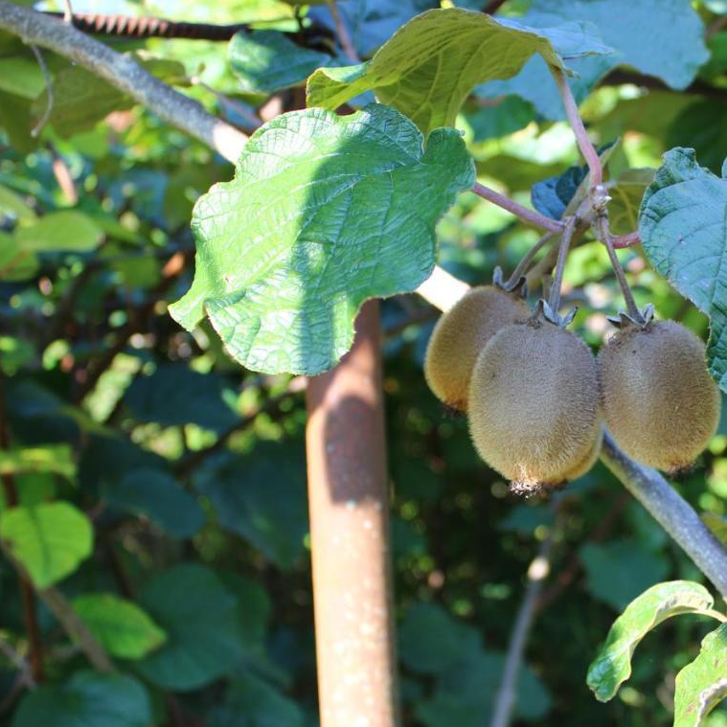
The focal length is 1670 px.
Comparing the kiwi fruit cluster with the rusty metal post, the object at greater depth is the rusty metal post.
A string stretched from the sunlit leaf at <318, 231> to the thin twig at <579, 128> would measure 11.0cm.
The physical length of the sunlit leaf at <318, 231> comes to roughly 11.1cm.
